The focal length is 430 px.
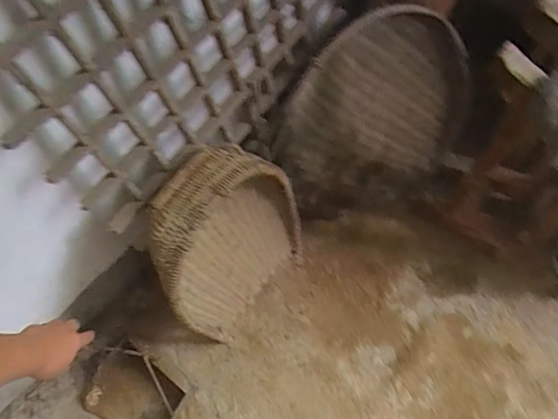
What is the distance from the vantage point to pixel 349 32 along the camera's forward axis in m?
1.168

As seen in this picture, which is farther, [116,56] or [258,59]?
[258,59]

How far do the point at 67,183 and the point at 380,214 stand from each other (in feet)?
3.331

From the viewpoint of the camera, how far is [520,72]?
2.712 ft

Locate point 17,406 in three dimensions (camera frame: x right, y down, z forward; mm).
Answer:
(-754, 566, 1236)

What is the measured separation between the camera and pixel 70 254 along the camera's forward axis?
1060 millimetres

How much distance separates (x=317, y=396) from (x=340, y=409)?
73 millimetres

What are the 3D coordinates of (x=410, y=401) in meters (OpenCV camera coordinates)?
(0.372, 0.545, 1.219)

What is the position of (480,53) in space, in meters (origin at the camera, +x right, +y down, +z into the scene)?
(0.639, -0.492, 1.360)

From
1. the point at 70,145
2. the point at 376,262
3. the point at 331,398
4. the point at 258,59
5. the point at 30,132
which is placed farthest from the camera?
the point at 376,262

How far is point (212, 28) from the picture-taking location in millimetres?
898

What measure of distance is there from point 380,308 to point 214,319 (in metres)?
0.518

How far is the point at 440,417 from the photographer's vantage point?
1.188 meters

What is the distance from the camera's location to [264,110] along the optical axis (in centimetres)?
118.1

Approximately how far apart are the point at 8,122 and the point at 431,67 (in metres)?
1.190

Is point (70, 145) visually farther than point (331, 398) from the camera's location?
No

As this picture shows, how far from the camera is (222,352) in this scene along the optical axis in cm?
133.3

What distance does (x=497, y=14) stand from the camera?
1.278 metres

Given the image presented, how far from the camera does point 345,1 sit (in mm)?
1293

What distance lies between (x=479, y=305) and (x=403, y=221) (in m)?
0.358

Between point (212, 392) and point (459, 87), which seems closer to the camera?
point (212, 392)

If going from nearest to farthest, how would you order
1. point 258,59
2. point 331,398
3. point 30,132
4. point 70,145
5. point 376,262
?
1. point 30,132
2. point 70,145
3. point 258,59
4. point 331,398
5. point 376,262

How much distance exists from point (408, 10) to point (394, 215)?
25.73 inches
